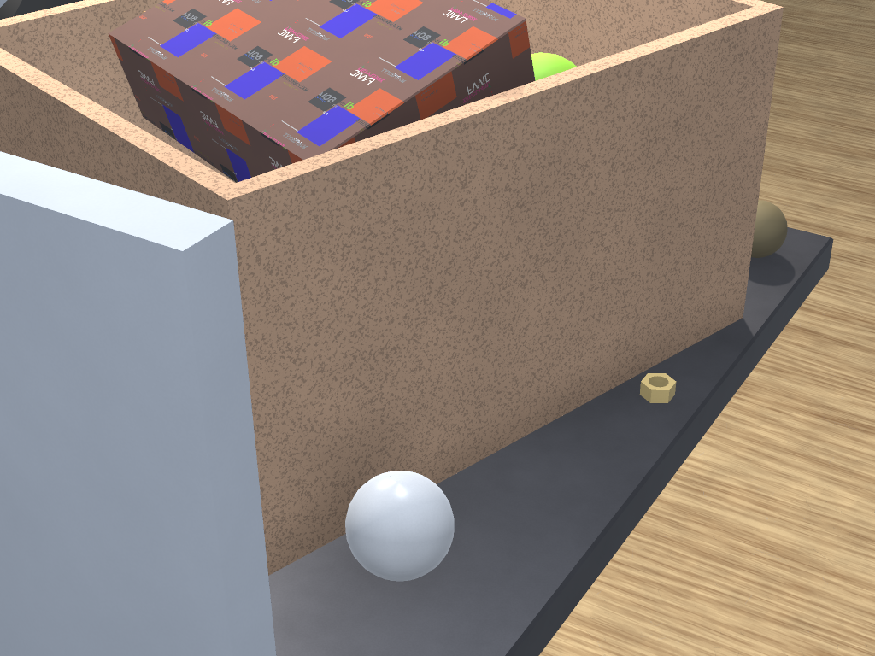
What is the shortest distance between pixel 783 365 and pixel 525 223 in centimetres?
143.1

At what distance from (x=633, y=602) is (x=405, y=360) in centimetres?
100.0

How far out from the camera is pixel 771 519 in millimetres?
1749

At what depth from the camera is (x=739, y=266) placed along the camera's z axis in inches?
35.11

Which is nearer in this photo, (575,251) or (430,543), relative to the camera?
(430,543)

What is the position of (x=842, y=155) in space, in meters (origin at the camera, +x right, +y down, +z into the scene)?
(0.834, -0.357, 2.738)

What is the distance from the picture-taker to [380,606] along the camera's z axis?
0.680 m

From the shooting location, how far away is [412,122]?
68.6 cm

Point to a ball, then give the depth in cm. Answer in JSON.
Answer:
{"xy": [399, 525], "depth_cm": 66.3}

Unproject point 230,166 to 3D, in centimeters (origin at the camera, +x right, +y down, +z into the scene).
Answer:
(-11.6, -9.0, 74.6)

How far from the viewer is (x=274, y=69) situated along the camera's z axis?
71.6 cm

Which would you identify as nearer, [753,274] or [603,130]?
[603,130]

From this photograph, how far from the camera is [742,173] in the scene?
850 millimetres

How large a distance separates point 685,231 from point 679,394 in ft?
0.337

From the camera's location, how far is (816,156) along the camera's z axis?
107.56 inches

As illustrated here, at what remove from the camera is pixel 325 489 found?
0.704 metres

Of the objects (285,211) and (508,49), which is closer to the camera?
(285,211)
